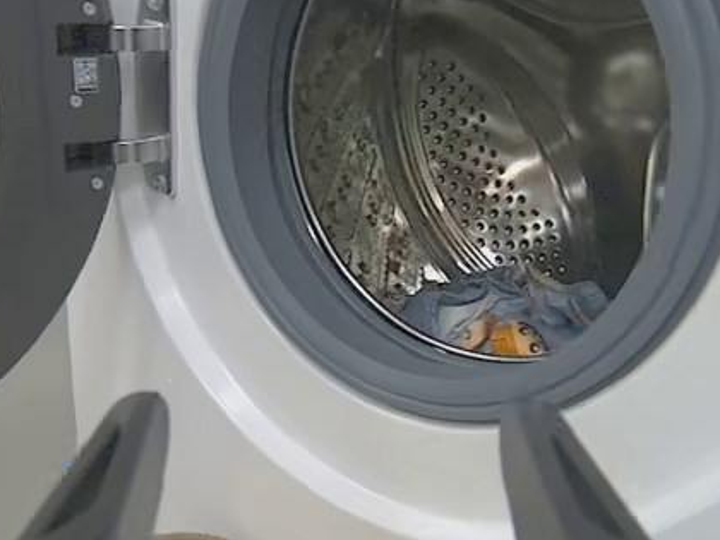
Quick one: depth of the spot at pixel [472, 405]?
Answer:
48.3 cm
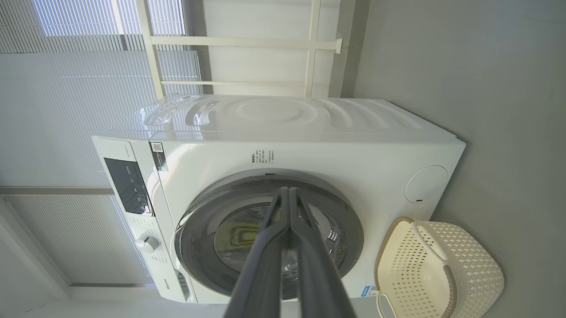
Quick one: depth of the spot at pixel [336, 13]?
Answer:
104.4 cm
